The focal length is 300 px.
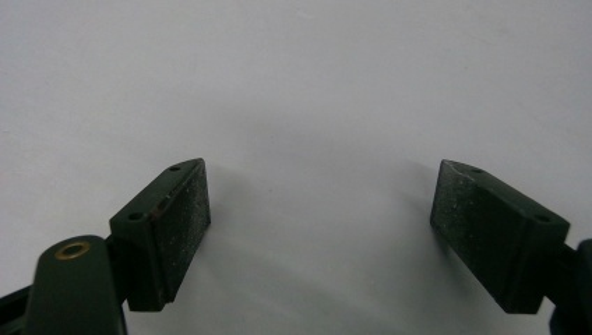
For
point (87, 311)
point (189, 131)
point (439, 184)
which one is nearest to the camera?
point (87, 311)

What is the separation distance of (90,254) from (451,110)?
0.172m

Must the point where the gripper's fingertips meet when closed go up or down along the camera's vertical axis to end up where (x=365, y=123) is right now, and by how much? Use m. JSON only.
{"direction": "up", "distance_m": 0.032}

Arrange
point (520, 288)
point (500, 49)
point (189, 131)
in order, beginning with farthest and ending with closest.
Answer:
point (500, 49) > point (189, 131) > point (520, 288)

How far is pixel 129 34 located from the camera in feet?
0.594

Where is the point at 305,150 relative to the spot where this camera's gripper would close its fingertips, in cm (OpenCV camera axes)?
(-0.4, -1.8, 4.2)

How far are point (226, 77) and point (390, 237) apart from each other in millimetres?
121

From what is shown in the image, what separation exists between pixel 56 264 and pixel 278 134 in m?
0.111

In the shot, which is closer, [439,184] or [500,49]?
[439,184]

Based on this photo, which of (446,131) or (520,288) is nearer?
(520,288)

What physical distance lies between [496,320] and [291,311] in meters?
0.085

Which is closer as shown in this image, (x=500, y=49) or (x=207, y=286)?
(x=207, y=286)

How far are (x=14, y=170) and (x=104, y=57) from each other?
0.247 feet

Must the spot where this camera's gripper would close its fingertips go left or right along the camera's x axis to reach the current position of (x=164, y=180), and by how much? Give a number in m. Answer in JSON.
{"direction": "left", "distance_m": 0.046}

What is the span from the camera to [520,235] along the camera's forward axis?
0.071 m

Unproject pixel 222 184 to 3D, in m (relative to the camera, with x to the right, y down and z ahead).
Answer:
(-0.035, 0.008, 0.146)

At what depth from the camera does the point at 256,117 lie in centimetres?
16.1

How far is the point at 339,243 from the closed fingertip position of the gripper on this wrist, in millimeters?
37

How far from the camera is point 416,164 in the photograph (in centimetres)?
15.3

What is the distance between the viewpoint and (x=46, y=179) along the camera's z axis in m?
0.145

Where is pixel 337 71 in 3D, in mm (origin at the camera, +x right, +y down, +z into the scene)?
(24, -55, 173)

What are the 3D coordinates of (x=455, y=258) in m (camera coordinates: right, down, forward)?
(0.072, 0.040, 0.134)

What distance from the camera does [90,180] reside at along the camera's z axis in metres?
0.145

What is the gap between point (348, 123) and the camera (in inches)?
6.34

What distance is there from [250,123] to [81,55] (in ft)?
0.361

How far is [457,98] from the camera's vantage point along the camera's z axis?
169mm

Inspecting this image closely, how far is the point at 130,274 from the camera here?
0.070m
